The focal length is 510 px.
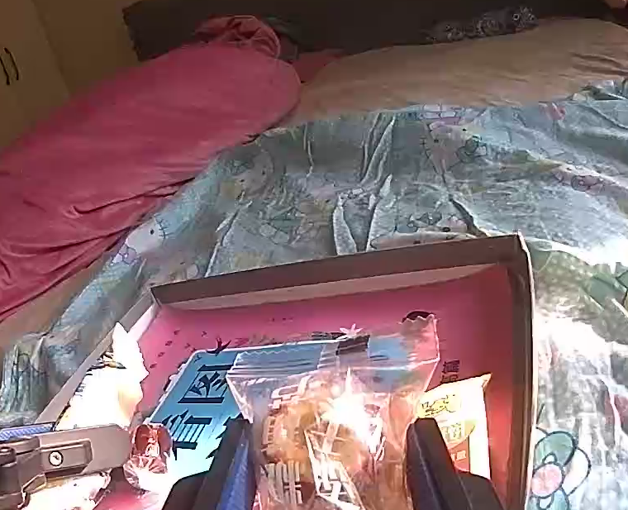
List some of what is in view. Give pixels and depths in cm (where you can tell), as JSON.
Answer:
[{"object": "pink blanket", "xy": [77, 169], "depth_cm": 76.0}, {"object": "clear pastry packet", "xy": [332, 466]}, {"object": "box", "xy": [524, 351]}]

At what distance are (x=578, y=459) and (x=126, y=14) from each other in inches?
108.60

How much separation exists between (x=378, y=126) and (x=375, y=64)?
936 mm

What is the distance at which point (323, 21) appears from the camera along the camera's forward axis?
1992mm

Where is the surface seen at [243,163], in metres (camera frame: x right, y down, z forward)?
(-0.104, -0.135, 0.735)

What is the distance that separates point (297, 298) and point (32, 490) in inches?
10.00

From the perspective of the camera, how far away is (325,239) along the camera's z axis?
18.18 inches

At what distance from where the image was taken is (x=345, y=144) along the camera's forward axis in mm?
631

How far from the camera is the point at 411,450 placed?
0.103 metres

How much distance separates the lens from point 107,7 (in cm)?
240.0

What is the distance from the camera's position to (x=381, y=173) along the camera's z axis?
0.576 metres

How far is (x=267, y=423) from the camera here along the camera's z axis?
0.115 metres

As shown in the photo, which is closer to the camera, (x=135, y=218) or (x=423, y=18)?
(x=135, y=218)

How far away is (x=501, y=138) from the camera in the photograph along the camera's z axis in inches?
21.35

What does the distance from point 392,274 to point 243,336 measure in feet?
0.375

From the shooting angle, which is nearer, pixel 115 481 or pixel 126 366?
pixel 126 366

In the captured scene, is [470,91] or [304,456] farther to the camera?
[470,91]

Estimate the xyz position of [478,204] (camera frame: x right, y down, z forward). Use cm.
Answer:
(14.9, -4.8, 44.5)
